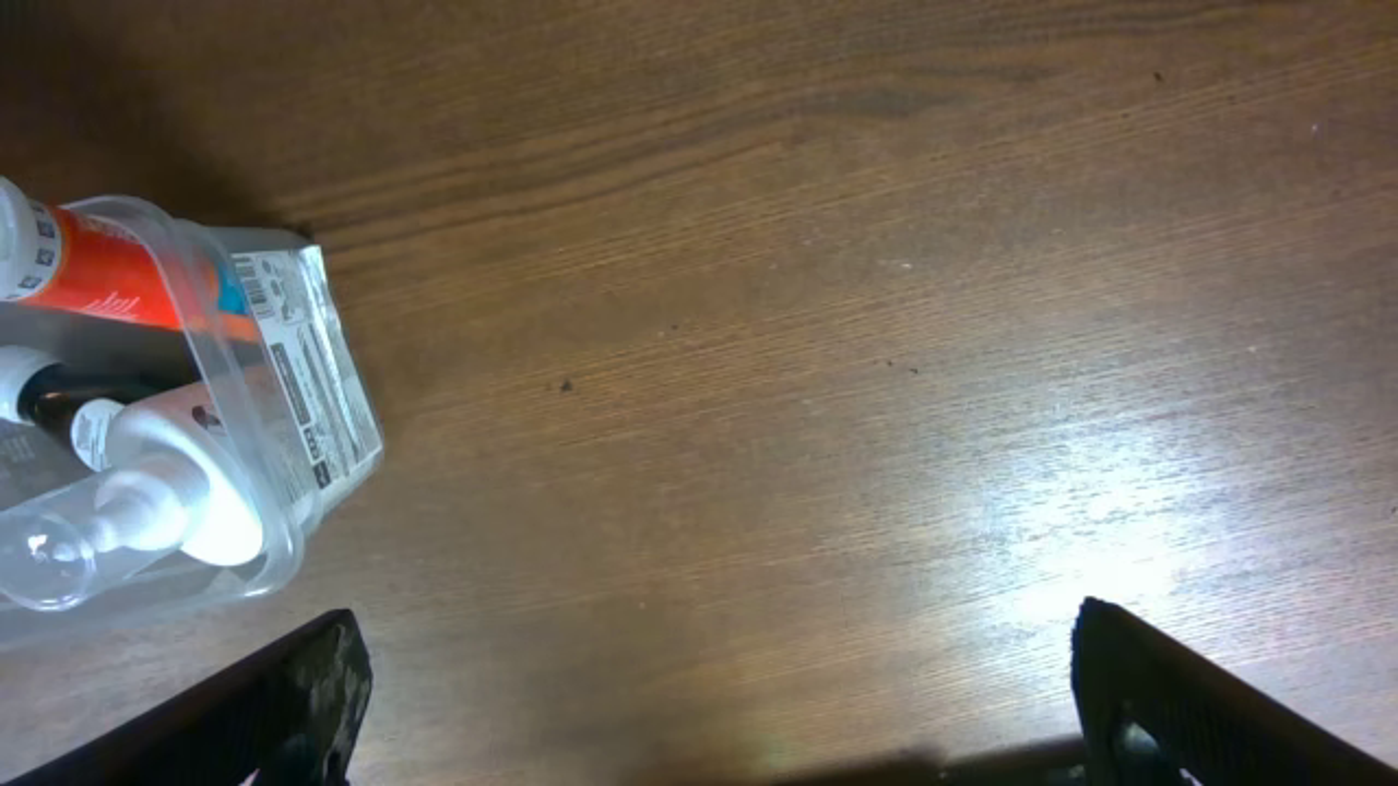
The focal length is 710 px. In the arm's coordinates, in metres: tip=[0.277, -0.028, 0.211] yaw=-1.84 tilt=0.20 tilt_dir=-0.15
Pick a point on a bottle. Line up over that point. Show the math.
Bottle: at (60, 400)
Where the gripper would land: (708, 357)
Offset right in the image ≈ -0.269 m
Offset up in the image ≈ -0.015 m
Image right, in the arm's axes = (cos(yaw), sin(yaw)) = (cos(-1.84), sin(-1.84)) = (-0.266, -0.964)
Image up, in the arm's axes = (-sin(yaw), cos(yaw)) = (0.964, -0.266)
Move = offset right × image right + offset up × image up = -0.269 × (-0.266, -0.964) + (-0.015) × (0.964, -0.266) = (0.057, 0.263) m
New position = tip + move = (0.277, -0.028) + (0.057, 0.263) = (0.334, 0.235) m
Length of the move = √(0.057² + 0.263²) = 0.269 m
Already lined up (within 0.02 m)? 0.269 ≥ 0.02, so no
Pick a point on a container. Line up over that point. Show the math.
Container: at (285, 389)
Where the gripper would land: (708, 357)
Offset right in the image ≈ -0.149 m
Offset up in the image ≈ -0.001 m
Image right, in the arm's axes = (cos(yaw), sin(yaw)) = (cos(-1.84), sin(-1.84)) = (-0.266, -0.964)
Image up, in the arm's axes = (-sin(yaw), cos(yaw)) = (0.964, -0.266)
Move = offset right × image right + offset up × image up = -0.149 × (-0.266, -0.964) + (-0.001) × (0.964, -0.266) = (0.039, 0.144) m
New position = tip + move = (0.277, -0.028) + (0.039, 0.144) = (0.316, 0.116) m
Length of the move = √(0.039² + 0.144²) = 0.149 m
Already lined up (within 0.02 m)? 0.149 ≥ 0.02, so no
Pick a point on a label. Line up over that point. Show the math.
Label: at (328, 402)
Where the gripper would land: (708, 357)
Offset right in the image ≈ -0.147 m
Offset up in the image ≈ -0.012 m
Image right, in the arm's axes = (cos(yaw), sin(yaw)) = (cos(-1.84), sin(-1.84)) = (-0.266, -0.964)
Image up, in the arm's axes = (-sin(yaw), cos(yaw)) = (0.964, -0.266)
Move = offset right × image right + offset up × image up = -0.147 × (-0.266, -0.964) + (-0.012) × (0.964, -0.266) = (0.028, 0.145) m
New position = tip + move = (0.277, -0.028) + (0.028, 0.145) = (0.305, 0.117) m
Length of the move = √(0.028² + 0.145²) = 0.148 m
Already lined up (within 0.02 m)? 0.148 ≥ 0.02, so no
